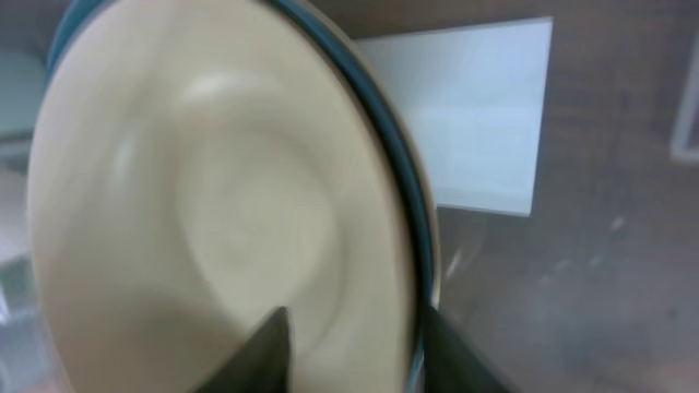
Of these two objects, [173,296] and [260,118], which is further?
[173,296]

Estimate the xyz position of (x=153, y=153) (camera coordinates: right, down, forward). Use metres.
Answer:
(-0.101, -0.022, 0.185)

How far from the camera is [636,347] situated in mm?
139

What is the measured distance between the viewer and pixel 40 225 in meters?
0.171

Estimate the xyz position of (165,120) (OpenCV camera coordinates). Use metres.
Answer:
(-0.092, -0.038, 0.179)

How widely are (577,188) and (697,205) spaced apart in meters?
0.035

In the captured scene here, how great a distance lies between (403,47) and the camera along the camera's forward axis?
153mm

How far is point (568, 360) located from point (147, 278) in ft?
0.685

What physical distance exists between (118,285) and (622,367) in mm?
237

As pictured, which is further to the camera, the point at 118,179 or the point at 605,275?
the point at 118,179

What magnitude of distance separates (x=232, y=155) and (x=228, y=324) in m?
0.093

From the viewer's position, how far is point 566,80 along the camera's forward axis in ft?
0.425

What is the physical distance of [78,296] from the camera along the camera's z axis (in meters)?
0.174

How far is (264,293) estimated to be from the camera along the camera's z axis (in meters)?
0.188

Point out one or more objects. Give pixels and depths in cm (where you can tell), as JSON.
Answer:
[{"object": "white label", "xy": [480, 120], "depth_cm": 14.6}, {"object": "blue-rimmed bowl", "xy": [399, 174]}]

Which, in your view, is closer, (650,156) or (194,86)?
(650,156)

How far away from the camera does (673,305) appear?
130 mm

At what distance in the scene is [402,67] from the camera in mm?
156
